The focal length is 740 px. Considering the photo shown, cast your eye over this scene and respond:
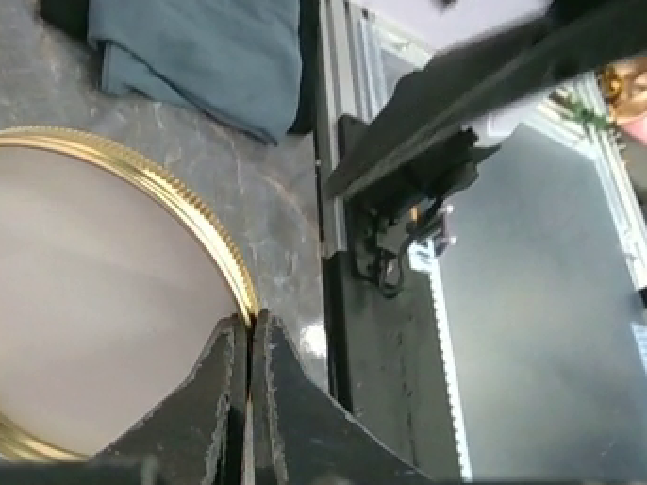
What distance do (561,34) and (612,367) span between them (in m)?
0.743

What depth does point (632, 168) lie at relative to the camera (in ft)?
7.499

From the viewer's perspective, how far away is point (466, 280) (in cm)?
79.6

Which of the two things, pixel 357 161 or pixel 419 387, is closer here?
pixel 357 161

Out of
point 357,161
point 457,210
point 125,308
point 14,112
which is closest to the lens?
point 125,308

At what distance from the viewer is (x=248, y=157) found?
68.0 centimetres

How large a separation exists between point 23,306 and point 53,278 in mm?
12

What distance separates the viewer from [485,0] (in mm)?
953

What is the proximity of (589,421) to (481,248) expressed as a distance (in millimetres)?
214

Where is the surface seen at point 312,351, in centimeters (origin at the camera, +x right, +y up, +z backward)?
(-1.0, -9.0, -61.4)

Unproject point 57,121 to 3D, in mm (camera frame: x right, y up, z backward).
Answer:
(-209, 95, -564)

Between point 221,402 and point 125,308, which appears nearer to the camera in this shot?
point 221,402

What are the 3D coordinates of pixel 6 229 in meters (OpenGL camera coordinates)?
(-0.067, 0.003, -0.151)

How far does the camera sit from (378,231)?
0.714m

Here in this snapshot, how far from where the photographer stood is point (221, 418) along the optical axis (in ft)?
0.301

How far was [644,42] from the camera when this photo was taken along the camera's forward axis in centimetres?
21.4

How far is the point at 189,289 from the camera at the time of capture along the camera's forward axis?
150 mm

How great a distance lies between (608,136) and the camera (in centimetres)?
121.2

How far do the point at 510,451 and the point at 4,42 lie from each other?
1.877 feet

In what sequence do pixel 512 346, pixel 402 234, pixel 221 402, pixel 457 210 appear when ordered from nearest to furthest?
pixel 221 402 < pixel 402 234 < pixel 512 346 < pixel 457 210

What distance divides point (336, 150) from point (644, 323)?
19.63 inches

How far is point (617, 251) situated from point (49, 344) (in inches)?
39.02

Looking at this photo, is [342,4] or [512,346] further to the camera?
[342,4]
